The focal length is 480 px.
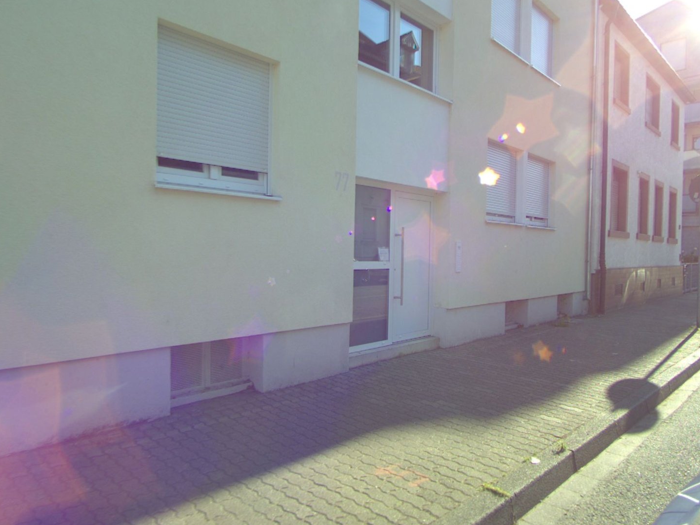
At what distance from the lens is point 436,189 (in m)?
7.10

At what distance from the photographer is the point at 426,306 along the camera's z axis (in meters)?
7.13

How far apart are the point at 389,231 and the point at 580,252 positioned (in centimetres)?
649

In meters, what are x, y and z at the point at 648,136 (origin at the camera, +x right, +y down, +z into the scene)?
(8.39, -3.43, 14.52)

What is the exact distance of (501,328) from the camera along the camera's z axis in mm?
8403

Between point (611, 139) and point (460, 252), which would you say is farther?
point (611, 139)

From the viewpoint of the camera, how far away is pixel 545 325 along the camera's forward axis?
9.37m

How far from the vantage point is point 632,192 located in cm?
1349

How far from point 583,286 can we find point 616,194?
3.43 metres

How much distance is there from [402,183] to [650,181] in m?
11.8

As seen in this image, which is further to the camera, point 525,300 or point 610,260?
point 610,260

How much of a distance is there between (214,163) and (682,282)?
751 inches

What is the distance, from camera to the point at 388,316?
6421 mm

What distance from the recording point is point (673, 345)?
7.90m

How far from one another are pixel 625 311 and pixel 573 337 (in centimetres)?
448

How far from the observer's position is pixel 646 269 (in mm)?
14550

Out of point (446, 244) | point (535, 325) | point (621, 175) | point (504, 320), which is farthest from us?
point (621, 175)

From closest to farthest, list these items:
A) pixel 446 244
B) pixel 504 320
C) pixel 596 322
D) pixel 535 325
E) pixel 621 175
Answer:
pixel 446 244 < pixel 504 320 < pixel 535 325 < pixel 596 322 < pixel 621 175

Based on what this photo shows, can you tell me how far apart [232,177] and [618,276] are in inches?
439

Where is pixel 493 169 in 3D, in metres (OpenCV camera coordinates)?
(2.36, -1.49, 8.25)

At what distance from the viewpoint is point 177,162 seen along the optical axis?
415cm

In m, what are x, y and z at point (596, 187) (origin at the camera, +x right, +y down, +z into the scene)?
(5.51, -1.63, 11.42)

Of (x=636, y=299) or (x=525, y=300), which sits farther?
(x=636, y=299)
